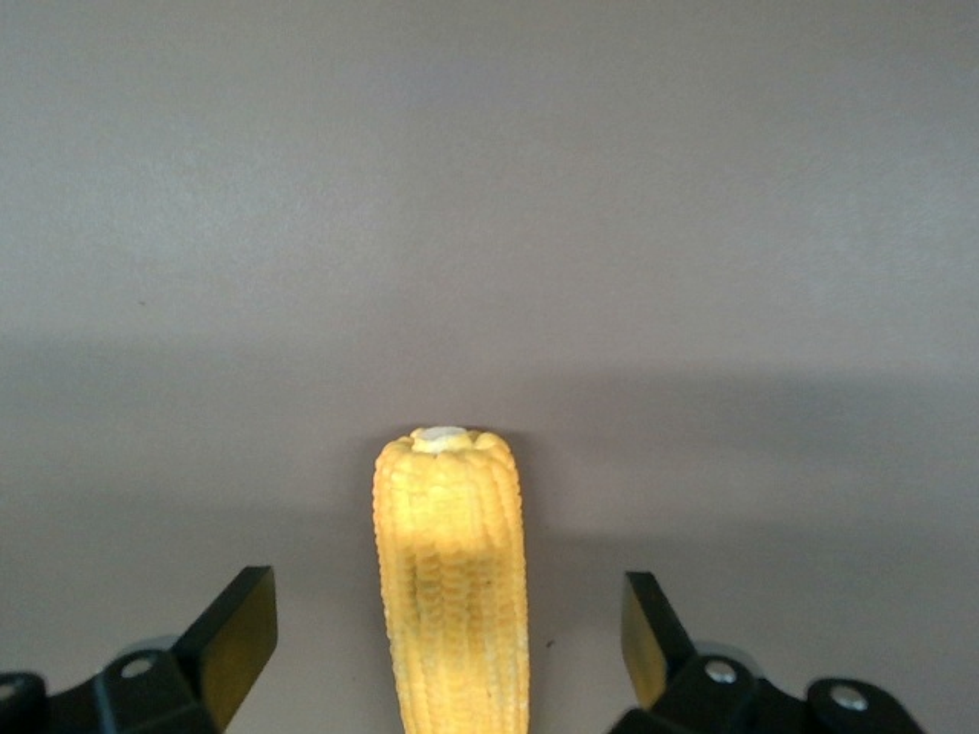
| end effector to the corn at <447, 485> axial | 0.026 meters |
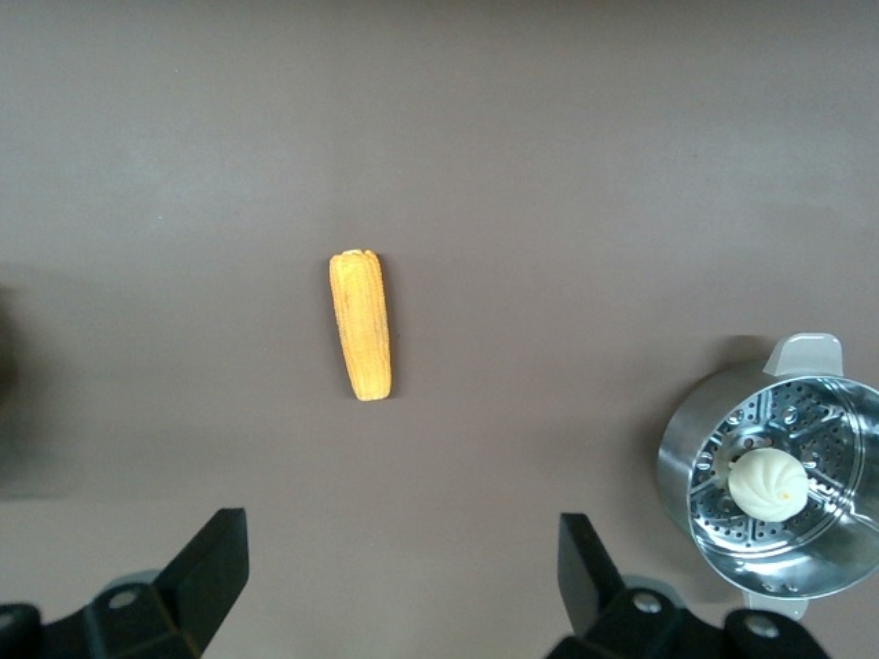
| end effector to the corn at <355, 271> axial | 0.367 meters |
